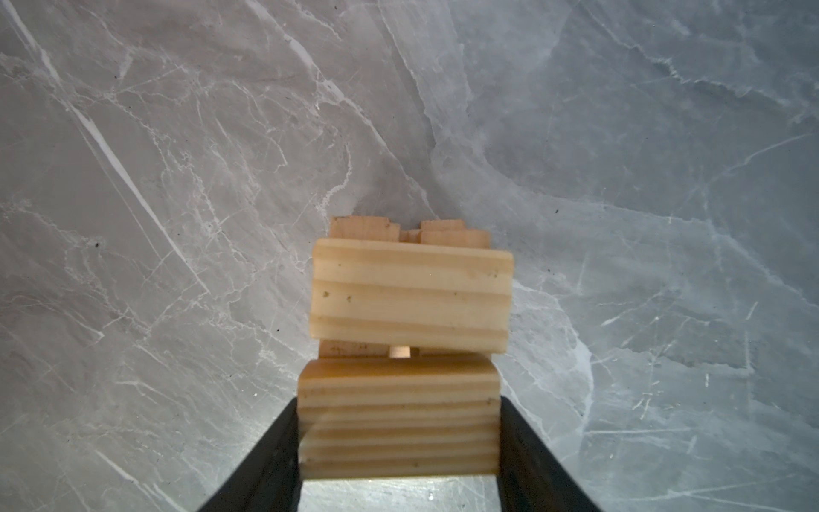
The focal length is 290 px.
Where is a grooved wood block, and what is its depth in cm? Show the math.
Position in the image: (393, 294)
Edge pixels: (312, 287), (510, 302)
Size in the image = √((510 - 312)² + (302 - 287)²) = 199 px
Actual size ≈ 5.9 cm
Distance = focal length × actual size / size in the image = 290 × 5.9 / 199 = 8.6 cm
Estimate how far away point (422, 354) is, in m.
0.093
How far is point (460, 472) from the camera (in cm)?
8.4
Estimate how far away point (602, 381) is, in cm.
17.4
